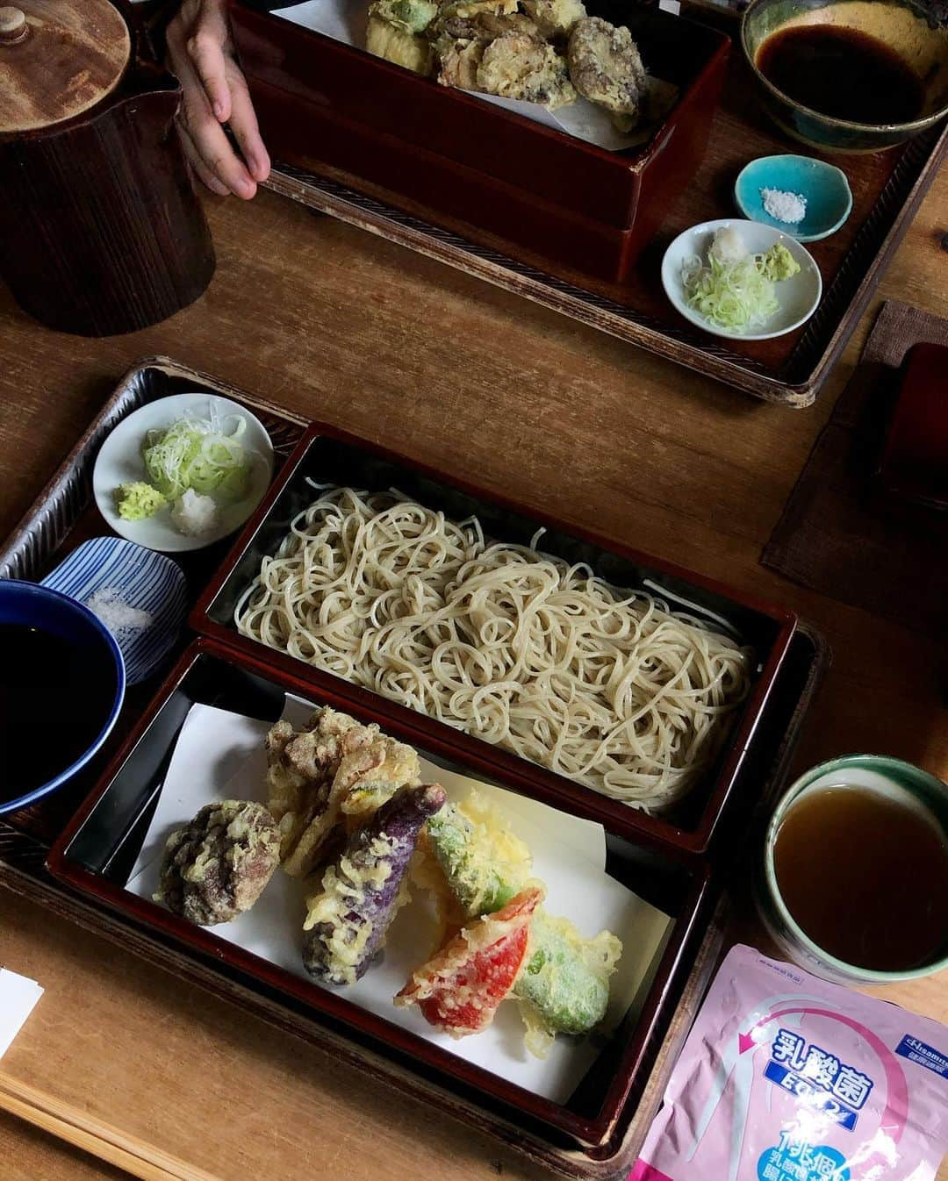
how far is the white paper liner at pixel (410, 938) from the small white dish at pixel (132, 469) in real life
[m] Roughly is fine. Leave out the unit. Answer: 0.22
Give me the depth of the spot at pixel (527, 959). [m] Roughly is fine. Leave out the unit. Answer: 0.51
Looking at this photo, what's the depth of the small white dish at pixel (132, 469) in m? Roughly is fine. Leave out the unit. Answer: 0.63
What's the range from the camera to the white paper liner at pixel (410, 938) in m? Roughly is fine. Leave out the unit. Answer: 0.54
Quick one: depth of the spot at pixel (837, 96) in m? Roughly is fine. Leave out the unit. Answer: 0.71
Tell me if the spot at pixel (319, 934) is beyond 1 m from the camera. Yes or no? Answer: No.
